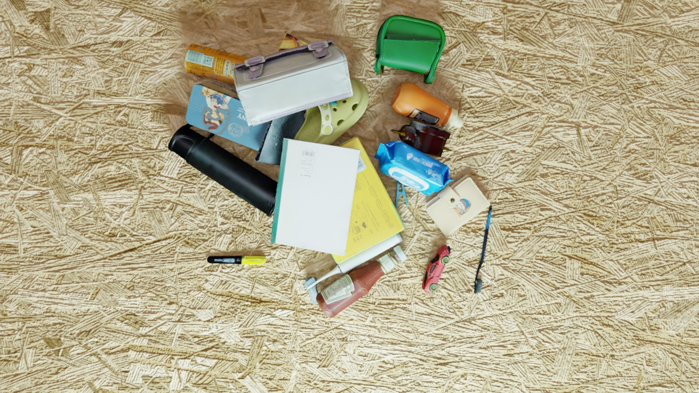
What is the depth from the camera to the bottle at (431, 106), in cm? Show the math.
Edges: (392, 98), (463, 119)
True size across the line of sight ≈ 14.7 cm
Size in the image = sqrt((463 - 392)^2 + (119 - 98)^2) = 74 px
Focal length ≈ 500 px
Distance = focal length * true size / size in the image = 500 * 14.7 / 74 = 99.3 cm
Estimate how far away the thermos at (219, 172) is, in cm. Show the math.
Edges: (175, 132), (275, 201)
True size across the line of sight ≈ 24.5 cm
Size in the image = sqrt((275 - 175)^2 + (201 - 132)^2) = 121 px
Distance = focal length * true size / size in the image = 500 * 24.5 / 121 = 101.2 cm
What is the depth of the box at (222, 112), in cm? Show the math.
Edges: (189, 98), (268, 128)
True size across the line of sight ≈ 16.7 cm
Size in the image = sqrt((268 - 189)^2 + (128 - 98)^2) = 85 px
Distance = focal length * true size / size in the image = 500 * 16.7 / 85 = 98.2 cm
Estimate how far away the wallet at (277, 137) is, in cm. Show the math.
Edges: (302, 111), (271, 164)
True size across the line of sight ≈ 12.2 cm
Size in the image = sqrt((302 - 271)^2 + (164 - 111)^2) = 61 px
Distance = focal length * true size / size in the image = 500 * 12.2 / 61 = 100.0 cm
